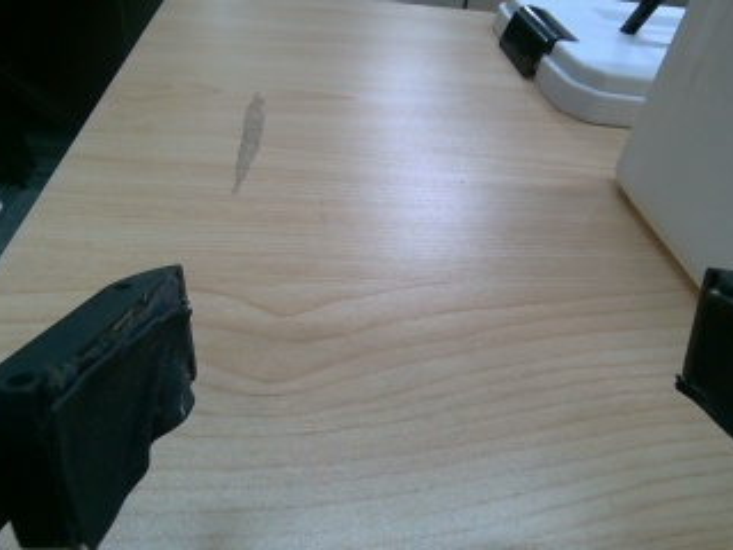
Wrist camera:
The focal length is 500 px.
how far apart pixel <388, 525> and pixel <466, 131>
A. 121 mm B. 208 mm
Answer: B. 208 mm
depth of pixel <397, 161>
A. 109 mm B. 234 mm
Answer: B. 234 mm
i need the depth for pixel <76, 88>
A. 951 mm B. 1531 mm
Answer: A. 951 mm
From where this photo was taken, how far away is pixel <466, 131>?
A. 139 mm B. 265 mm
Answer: B. 265 mm
